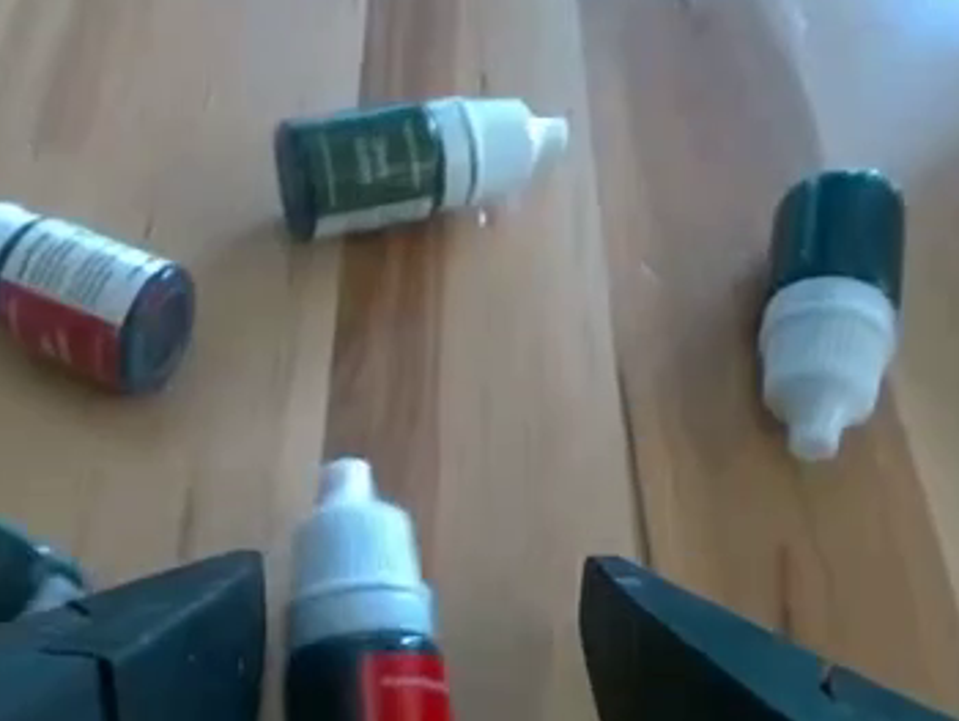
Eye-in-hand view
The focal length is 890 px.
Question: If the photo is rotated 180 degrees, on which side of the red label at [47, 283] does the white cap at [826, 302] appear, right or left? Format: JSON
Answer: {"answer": "left"}

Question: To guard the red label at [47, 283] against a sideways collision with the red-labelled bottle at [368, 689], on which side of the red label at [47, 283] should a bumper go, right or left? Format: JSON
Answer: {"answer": "right"}

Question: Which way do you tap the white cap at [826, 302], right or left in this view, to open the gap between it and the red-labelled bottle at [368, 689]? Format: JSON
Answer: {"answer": "right"}

